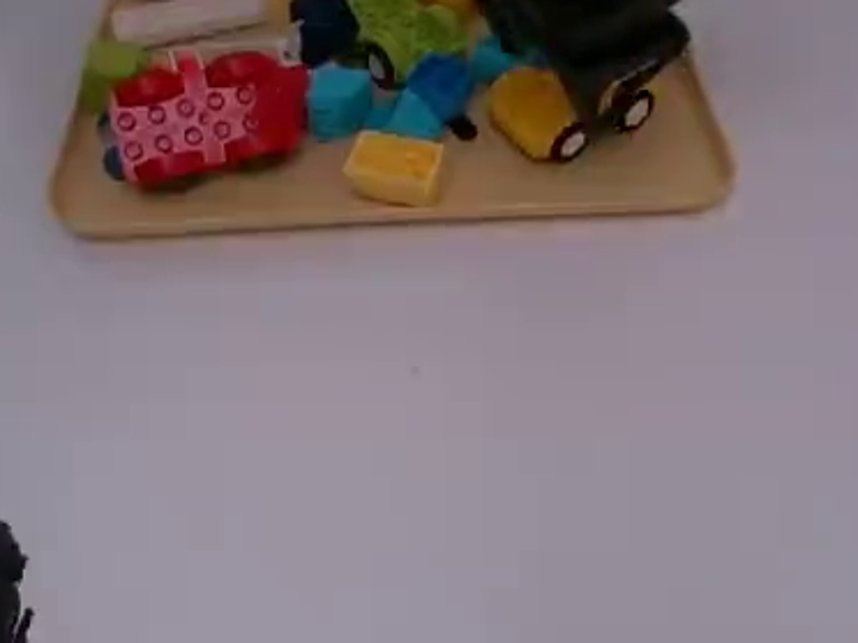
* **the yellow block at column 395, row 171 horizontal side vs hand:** left
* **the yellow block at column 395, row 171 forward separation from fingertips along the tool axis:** 37.8 centimetres
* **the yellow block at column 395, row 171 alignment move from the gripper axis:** left: 3.0 centimetres, down: 11.1 centimetres
